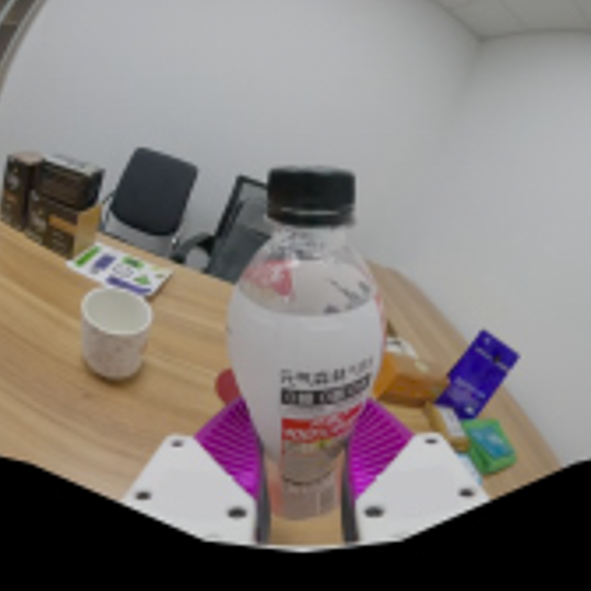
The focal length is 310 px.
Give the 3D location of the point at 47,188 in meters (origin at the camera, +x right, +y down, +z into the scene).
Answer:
(-0.462, -0.185, 0.396)

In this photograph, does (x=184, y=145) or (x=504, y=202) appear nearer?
(x=504, y=202)

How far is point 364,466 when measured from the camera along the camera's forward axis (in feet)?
0.297

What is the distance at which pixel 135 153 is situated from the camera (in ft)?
4.098

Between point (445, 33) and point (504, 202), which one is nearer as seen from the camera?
point (504, 202)

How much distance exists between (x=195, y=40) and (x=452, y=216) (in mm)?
1722

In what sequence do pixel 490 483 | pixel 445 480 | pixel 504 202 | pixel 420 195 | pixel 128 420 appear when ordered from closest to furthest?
pixel 445 480, pixel 128 420, pixel 490 483, pixel 504 202, pixel 420 195

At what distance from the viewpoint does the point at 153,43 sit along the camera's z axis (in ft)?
3.722

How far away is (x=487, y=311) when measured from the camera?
3.547 feet

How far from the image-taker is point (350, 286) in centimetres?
8.7

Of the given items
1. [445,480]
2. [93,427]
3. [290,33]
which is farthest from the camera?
[290,33]

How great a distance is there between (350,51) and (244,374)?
189.2 centimetres

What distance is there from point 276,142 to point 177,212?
66.1cm

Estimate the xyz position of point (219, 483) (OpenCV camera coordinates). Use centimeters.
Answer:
(-2.3, 5.7, 7.8)

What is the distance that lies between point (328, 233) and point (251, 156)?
1662 mm

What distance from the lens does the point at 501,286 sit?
1.040 metres

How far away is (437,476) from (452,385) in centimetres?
61.1

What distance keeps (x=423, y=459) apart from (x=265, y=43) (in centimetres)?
184.9

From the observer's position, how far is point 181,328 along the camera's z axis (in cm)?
48.1

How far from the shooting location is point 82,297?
0.411 m

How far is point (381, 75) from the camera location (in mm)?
1402

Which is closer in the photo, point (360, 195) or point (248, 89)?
point (248, 89)

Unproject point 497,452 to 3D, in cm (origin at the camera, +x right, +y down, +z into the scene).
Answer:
(40.0, 32.5, 45.2)
